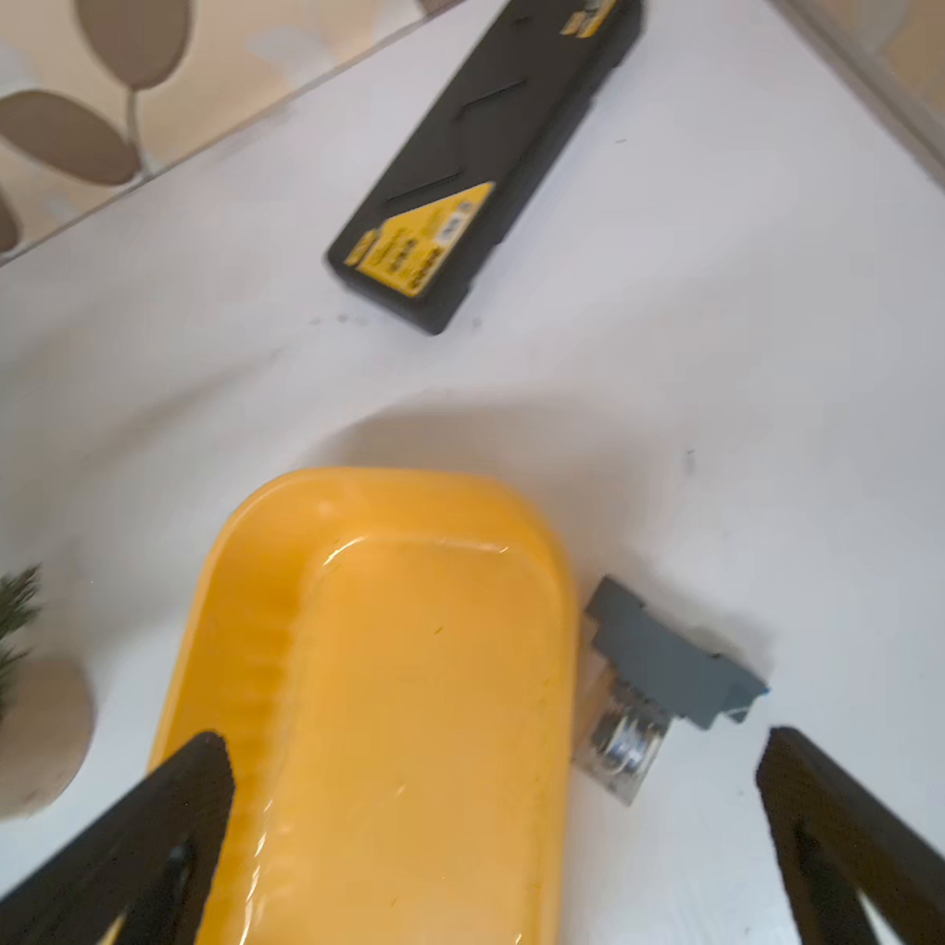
Q: Would the yellow tray seen at column 379, row 654 remain out ahead of the end effector after it moves 20 cm forward? Return a boolean.
A: false
Q: Estimate the straight-line distance from the gripper tips to the black case seen at column 495, row 129. Use a full sentence.
A: From the fingertips, the distance to the black case seen at column 495, row 129 comes to 32.8 cm.
Q: How far should you strafe to line up with the yellow tray seen at column 379, row 654? Use a full sentence.
A: The left-right offset of the yellow tray seen at column 379, row 654 with respect to the end effector is 5.4 cm left.
